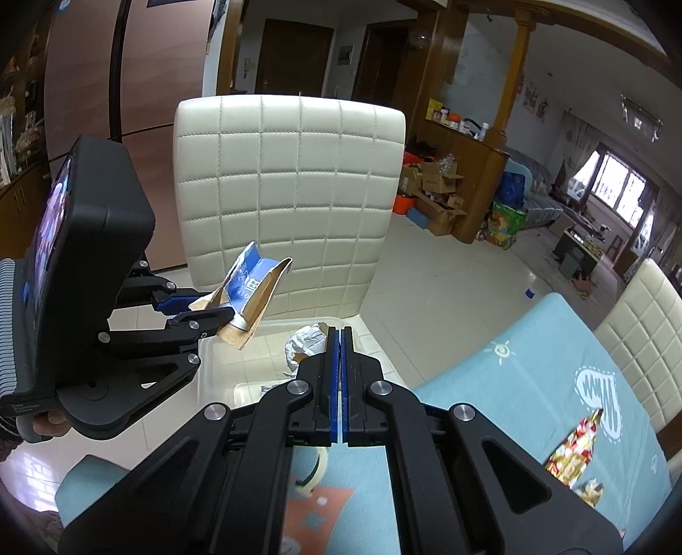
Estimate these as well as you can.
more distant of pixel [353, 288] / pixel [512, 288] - Pixel [512, 288].
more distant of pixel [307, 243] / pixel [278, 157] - Pixel [307, 243].
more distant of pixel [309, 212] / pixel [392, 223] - Pixel [392, 223].
